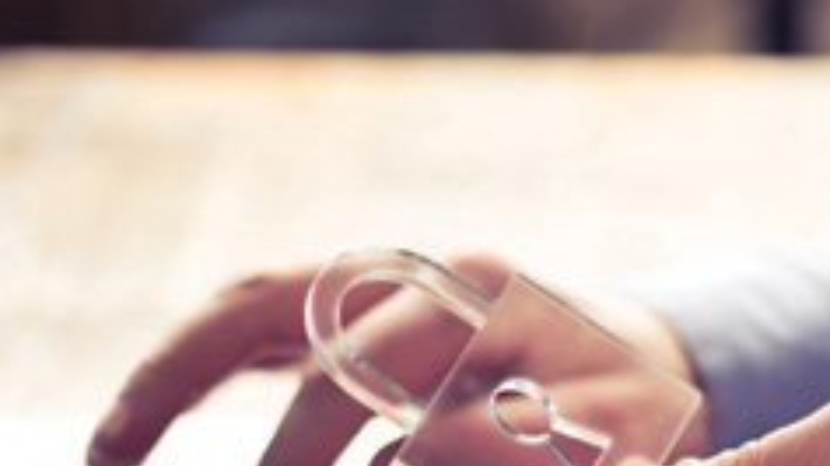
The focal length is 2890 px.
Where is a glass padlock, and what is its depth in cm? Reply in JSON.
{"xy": [502, 387], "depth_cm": 72.9}
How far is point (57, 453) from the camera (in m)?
0.78
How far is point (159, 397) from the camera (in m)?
0.76
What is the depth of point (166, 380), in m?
0.76
